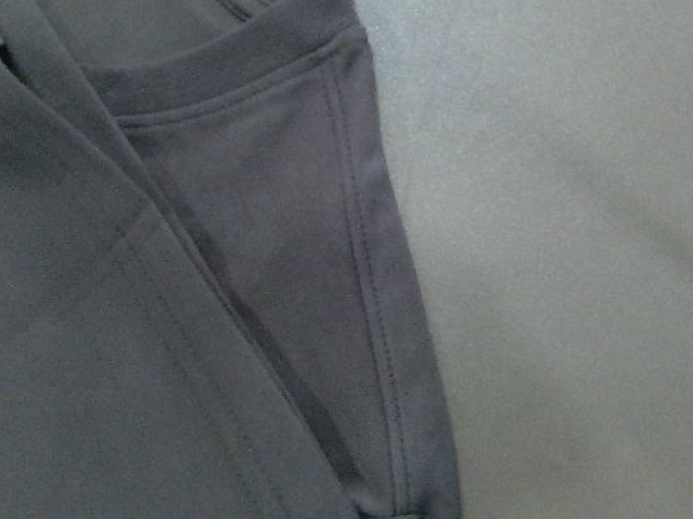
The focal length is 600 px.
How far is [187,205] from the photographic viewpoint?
0.584 ft

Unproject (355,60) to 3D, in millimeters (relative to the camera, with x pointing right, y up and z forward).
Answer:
(3, 58, 174)

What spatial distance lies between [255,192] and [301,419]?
6.6cm

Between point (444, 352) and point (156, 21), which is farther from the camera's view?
point (156, 21)

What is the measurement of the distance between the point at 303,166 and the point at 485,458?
0.094 m

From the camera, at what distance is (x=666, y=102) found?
15.8 centimetres

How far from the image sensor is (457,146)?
16.6 centimetres

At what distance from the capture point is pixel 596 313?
0.154 meters

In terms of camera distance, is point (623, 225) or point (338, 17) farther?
point (338, 17)

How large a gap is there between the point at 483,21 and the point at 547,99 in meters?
0.029

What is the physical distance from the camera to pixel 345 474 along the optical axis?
15.8cm

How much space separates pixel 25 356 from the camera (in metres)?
0.181

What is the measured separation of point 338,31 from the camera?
0.576 feet

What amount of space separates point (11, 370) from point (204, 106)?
0.323 feet

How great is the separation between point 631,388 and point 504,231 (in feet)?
0.169

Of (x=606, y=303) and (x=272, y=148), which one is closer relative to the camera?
(x=606, y=303)

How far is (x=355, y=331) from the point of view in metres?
0.163

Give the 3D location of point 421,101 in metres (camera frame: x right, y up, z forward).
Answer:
(0.021, 0.045, 0.170)

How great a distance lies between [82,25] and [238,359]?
0.118 m

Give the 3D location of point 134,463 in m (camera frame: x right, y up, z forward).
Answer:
(-0.060, -0.058, 0.170)

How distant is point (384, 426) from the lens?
158mm
